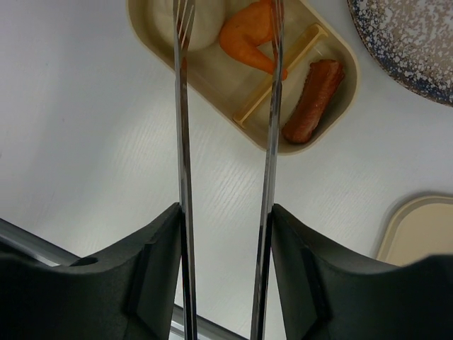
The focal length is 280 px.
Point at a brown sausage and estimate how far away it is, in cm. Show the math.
Pixel: (311, 109)
Endpoints: (294, 144), (331, 60)
Size in the image = sqrt((331 - 294)**2 + (144 - 60)**2) = 92 px
Real size ~ 7.2 cm
Depth = focal length * real size / size in the image = 280 * 7.2 / 92 = 21.9 cm
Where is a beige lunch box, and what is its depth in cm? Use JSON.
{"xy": [352, 92], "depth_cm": 21.3}
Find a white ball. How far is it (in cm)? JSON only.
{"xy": [204, 21], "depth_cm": 20.9}
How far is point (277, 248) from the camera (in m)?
0.123
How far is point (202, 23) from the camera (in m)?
0.209
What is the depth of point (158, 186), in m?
0.298
